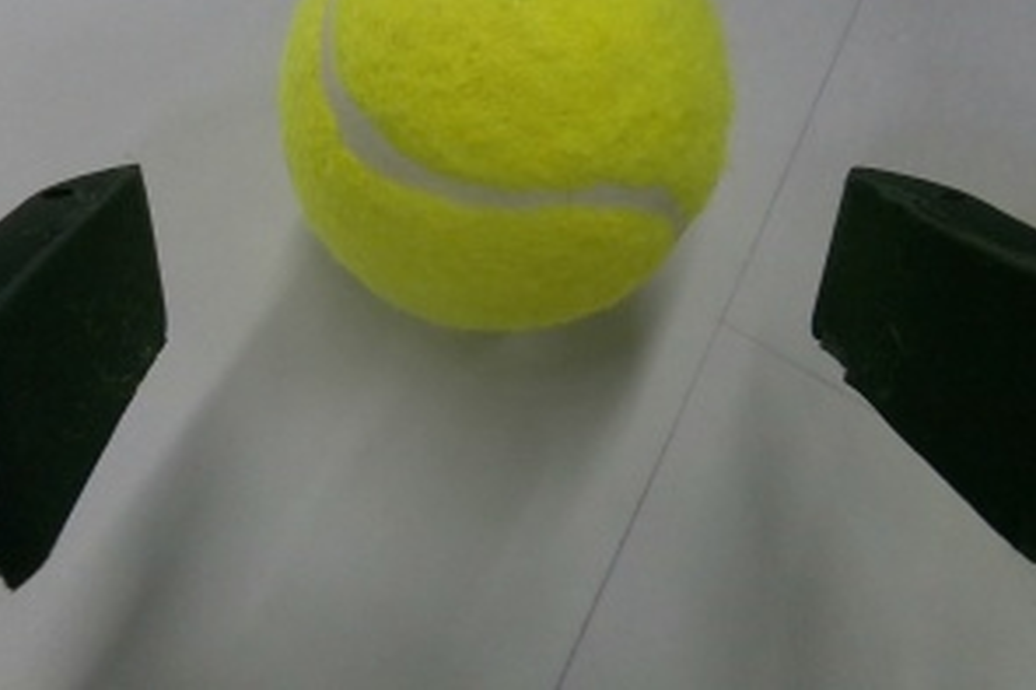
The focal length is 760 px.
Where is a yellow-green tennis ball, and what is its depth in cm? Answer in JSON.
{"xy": [505, 68], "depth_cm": 8.5}
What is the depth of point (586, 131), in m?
0.087
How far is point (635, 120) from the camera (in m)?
0.088
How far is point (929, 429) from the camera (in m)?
0.061
